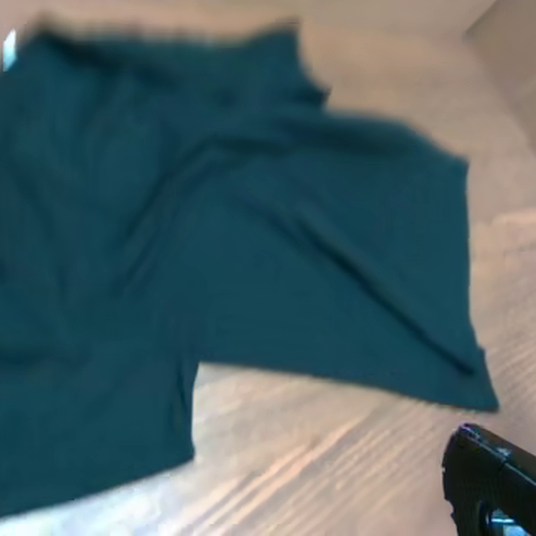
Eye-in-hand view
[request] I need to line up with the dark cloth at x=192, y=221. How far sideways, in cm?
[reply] Looks like 2.7 cm left.
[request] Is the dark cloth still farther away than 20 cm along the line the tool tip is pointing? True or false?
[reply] True
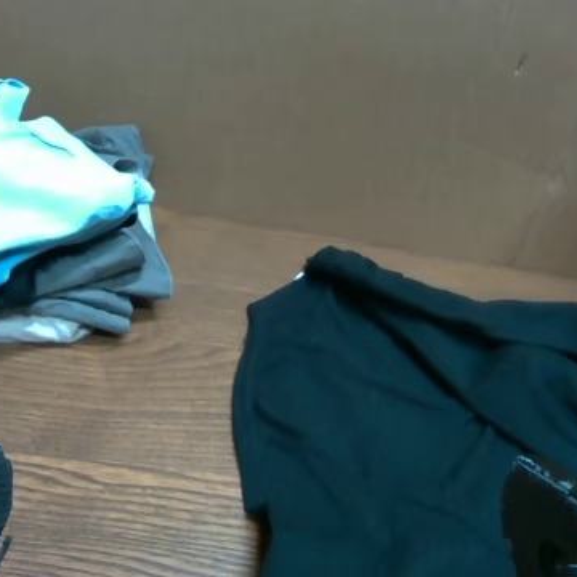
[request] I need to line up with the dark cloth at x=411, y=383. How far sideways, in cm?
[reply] Looks like 11.4 cm right.
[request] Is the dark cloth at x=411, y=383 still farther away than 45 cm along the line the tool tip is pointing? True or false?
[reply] False
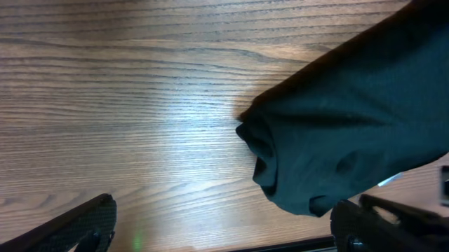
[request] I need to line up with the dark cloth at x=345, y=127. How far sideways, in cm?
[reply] Looks like 10.3 cm right.
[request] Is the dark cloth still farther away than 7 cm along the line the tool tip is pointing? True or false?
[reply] True
